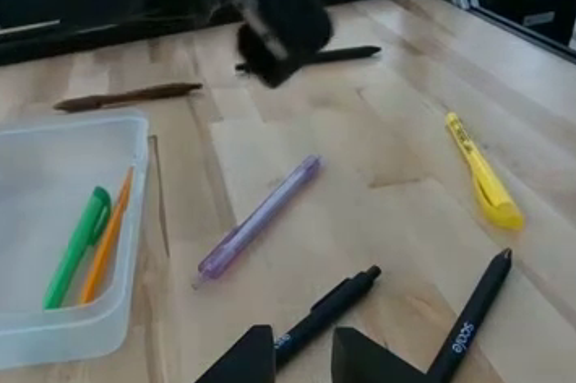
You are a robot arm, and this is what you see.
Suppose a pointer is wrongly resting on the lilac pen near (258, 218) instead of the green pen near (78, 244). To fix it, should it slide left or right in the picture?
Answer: left
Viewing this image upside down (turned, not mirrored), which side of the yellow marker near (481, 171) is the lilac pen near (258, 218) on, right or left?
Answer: right
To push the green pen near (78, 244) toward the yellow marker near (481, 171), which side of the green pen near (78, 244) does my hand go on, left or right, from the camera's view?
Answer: left
